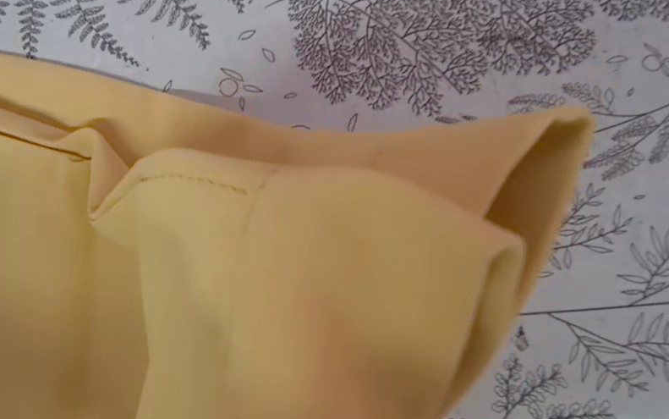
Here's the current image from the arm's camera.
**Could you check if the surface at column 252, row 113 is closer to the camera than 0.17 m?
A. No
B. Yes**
A.

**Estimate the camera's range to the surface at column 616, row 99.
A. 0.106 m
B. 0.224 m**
B.

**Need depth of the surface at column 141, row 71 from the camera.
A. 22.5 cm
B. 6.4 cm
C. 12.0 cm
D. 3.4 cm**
A.

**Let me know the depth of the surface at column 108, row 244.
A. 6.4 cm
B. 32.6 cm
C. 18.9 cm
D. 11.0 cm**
C.

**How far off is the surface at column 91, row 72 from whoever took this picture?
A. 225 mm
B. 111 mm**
A.

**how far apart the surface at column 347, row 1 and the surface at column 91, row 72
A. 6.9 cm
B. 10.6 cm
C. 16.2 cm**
B.

